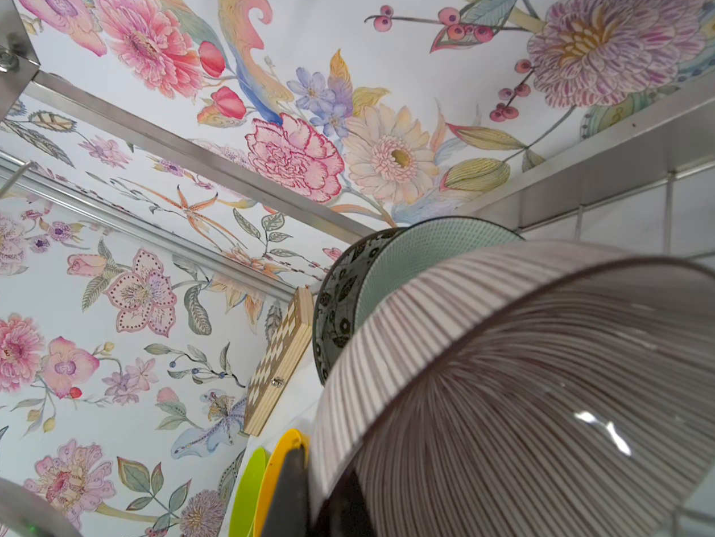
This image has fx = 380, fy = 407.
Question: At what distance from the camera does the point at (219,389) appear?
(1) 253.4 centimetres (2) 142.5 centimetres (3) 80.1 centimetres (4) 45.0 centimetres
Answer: (3) 80.1 centimetres

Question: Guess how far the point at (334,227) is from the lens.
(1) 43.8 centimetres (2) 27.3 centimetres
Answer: (2) 27.3 centimetres

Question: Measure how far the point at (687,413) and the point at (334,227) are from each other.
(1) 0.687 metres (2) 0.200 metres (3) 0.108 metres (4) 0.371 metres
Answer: (2) 0.200 metres

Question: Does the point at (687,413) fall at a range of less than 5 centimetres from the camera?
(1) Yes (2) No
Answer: (2) No

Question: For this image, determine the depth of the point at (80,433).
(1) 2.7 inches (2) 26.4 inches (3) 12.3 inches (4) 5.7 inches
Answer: (2) 26.4 inches

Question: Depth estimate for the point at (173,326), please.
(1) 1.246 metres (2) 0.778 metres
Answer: (2) 0.778 metres

